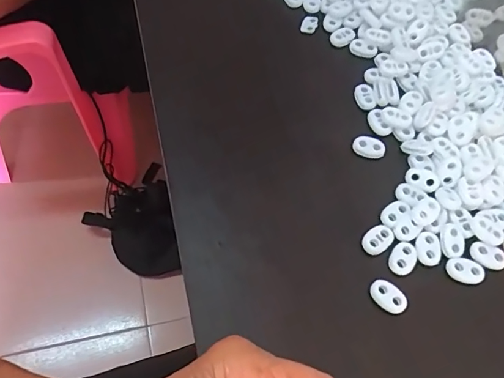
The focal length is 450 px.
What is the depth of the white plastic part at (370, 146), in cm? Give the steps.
Edge pixels: (352, 143), (385, 151)
Physical size ≈ 2.5 cm
Apparent size = √((385 - 352)² + (151 - 143)²) = 34 px
Depth = focal length · physical size / apparent size = 450 · 2.5 / 34 = 33.1 cm
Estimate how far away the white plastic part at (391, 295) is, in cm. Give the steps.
Edge pixels: (372, 283), (405, 310)
Physical size ≈ 2.6 cm
Apparent size = √((405 - 372)² + (310 - 283)²) = 43 px
Depth = focal length · physical size / apparent size = 450 · 2.6 / 43 = 27.2 cm
